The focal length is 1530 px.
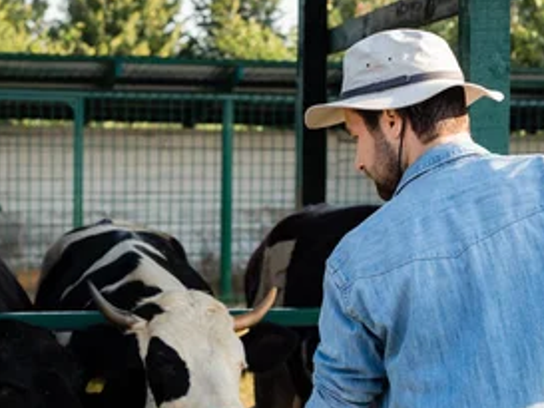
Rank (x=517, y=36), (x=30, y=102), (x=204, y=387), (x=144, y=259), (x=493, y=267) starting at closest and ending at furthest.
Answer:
1. (x=493, y=267)
2. (x=204, y=387)
3. (x=144, y=259)
4. (x=30, y=102)
5. (x=517, y=36)

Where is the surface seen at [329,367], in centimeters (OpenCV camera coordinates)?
(12, 34, 316)

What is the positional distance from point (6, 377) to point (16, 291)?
67.0 inches

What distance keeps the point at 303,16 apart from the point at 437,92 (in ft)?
15.8

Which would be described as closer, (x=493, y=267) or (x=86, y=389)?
(x=493, y=267)

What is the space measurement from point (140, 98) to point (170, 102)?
111 inches

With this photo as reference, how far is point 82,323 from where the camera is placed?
5.64 meters

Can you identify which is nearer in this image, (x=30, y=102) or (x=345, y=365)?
(x=345, y=365)

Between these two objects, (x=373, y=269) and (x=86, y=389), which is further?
(x=86, y=389)

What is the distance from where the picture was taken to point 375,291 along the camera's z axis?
3.08m

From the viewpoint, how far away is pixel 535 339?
3062mm

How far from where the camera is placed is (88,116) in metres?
20.3

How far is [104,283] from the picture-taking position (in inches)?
292

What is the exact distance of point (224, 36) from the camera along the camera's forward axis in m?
47.2

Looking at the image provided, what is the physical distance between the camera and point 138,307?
6.84 metres

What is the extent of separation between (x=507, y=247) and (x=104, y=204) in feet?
53.5

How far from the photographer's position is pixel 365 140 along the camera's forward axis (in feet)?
10.7

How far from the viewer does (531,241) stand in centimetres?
309

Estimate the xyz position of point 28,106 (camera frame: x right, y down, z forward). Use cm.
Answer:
(-320, -128, 2036)

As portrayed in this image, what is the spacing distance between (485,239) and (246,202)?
16.8m

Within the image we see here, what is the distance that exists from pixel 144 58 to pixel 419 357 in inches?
624

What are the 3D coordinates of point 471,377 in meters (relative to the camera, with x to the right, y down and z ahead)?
(0.40, 0.35, 3.05)

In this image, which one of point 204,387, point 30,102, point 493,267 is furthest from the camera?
point 30,102
